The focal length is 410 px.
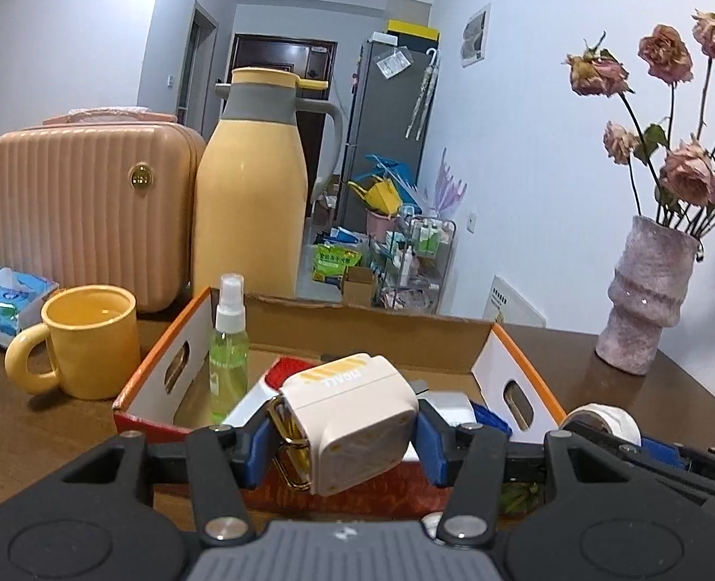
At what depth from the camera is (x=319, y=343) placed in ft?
1.463

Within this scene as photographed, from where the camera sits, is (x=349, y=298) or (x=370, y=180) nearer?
(x=349, y=298)

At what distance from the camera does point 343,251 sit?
276.1 cm

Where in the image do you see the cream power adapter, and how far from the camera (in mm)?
(349, 419), 120 mm

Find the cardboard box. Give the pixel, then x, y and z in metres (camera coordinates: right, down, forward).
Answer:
(519, 375), at (0.157, 0.081, 0.369)

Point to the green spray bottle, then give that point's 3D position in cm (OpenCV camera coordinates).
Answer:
(228,359), at (-9.7, 5.1, 29.4)

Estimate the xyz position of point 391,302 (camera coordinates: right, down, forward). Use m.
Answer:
(0.185, 0.067, 2.227)

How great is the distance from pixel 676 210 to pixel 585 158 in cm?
69.3

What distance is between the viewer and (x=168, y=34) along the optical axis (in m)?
2.308

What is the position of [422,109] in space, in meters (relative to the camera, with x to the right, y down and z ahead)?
(0.479, -1.339, 2.788)

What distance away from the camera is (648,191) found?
0.775 m

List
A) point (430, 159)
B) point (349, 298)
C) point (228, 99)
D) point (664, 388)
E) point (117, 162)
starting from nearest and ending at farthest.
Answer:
point (117, 162) → point (228, 99) → point (664, 388) → point (349, 298) → point (430, 159)

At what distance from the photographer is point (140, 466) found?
73 millimetres

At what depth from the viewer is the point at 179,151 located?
0.407 meters

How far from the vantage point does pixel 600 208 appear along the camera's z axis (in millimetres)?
968

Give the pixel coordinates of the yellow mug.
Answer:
(86, 342)

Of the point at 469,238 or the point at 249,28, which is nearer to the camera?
the point at 469,238

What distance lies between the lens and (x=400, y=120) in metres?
2.814

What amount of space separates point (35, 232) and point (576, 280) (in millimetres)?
1224

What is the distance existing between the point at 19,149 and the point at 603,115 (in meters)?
1.303

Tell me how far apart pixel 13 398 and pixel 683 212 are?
84.4 centimetres
